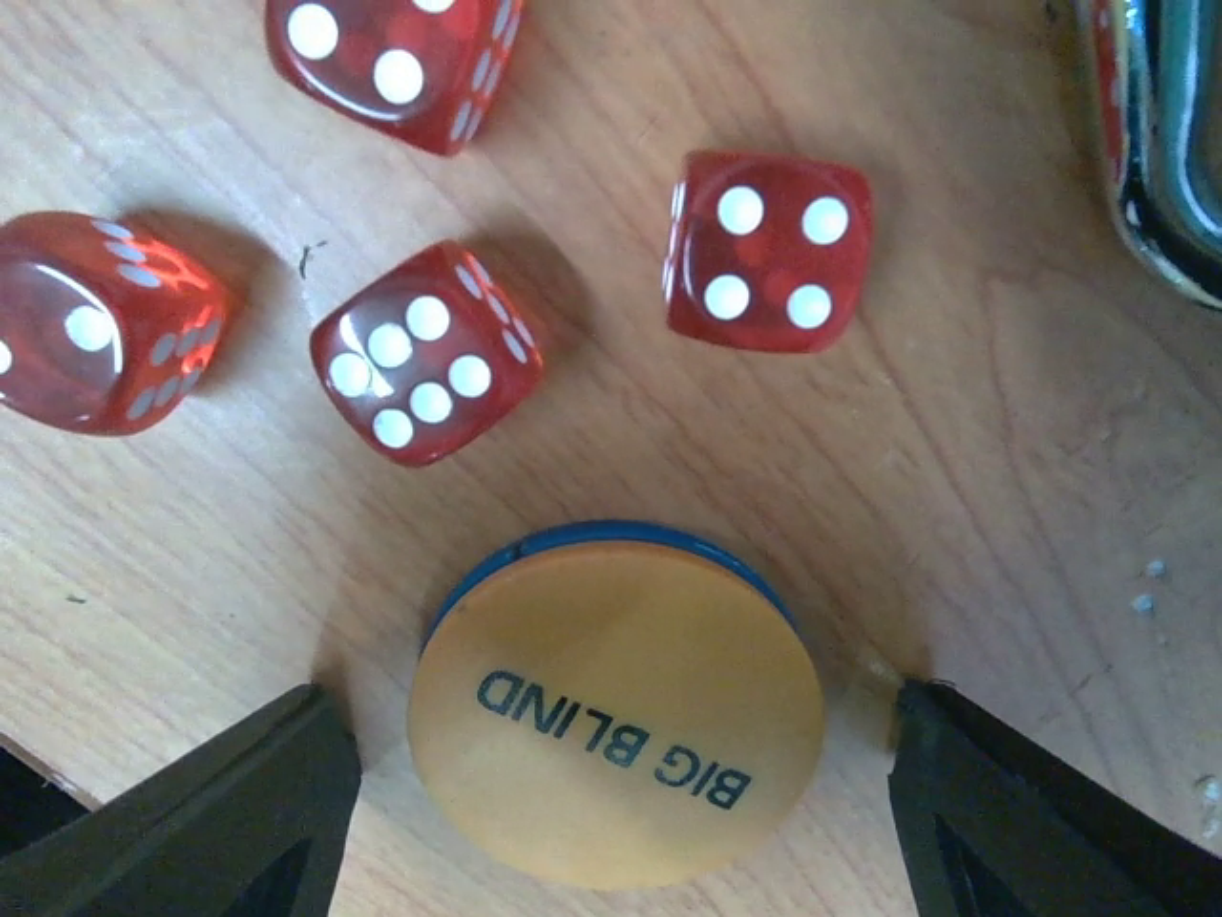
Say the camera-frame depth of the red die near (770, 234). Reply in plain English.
2.4 inches or so.
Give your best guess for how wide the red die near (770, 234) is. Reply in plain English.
Something like 0.6 inches.
